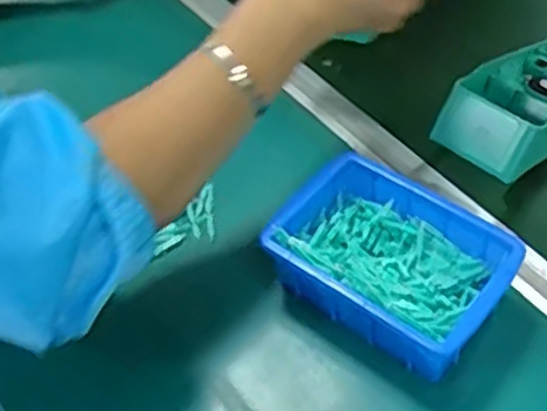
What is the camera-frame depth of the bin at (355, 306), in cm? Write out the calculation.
Edge pixels: (292, 195), (485, 318)
Real span across the view ≈ 15.1 cm
Apparent span = √((485 - 292)² + (318 - 195)²) = 229 px
Focal length ≈ 760 px
Depth = focal length · real span / apparent span = 760 · 15.1 / 229 = 50.1 cm
